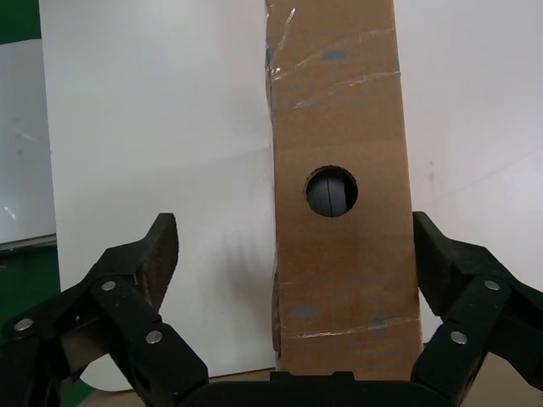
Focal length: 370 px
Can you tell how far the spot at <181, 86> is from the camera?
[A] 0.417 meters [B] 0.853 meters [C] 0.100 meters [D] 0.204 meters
A

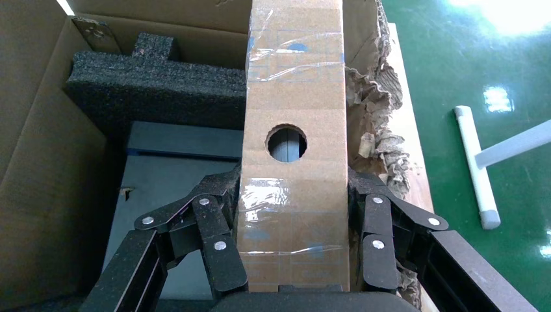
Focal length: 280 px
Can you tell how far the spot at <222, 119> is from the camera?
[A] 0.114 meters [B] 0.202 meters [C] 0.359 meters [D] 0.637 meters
C

